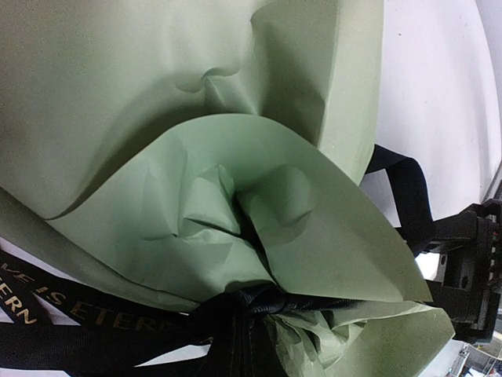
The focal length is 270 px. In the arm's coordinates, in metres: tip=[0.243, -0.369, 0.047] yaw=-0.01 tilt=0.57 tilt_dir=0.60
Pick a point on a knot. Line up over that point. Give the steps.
Knot: pixel (267, 302)
Going straight down, the gripper lands at: (204, 272)
Error right in the picture ≈ 0.006 m
Error up in the picture ≈ 0.008 m, after correcting for the viewing angle (in raw pixels, the point is below the landing spot)
Picture right, in the arm's axes = (cos(yaw), sin(yaw)) = (cos(-0.01), sin(-0.01)) = (1.000, -0.010)
Picture up, in the arm's axes = (-sin(yaw), cos(yaw)) = (0.010, 1.000)
Move = error right × picture right + error up × picture up = 0.006 × (1.000, -0.010) + 0.008 × (0.010, 1.000) = (0.006, 0.008) m
New position = tip + move = (0.243, -0.369) + (0.006, 0.008) = (0.249, -0.361) m
Length of the move = √(0.006² + 0.008²) = 0.010 m
Lined up to begin with (within 0.02 m)? 0.010 < 0.02, so yes
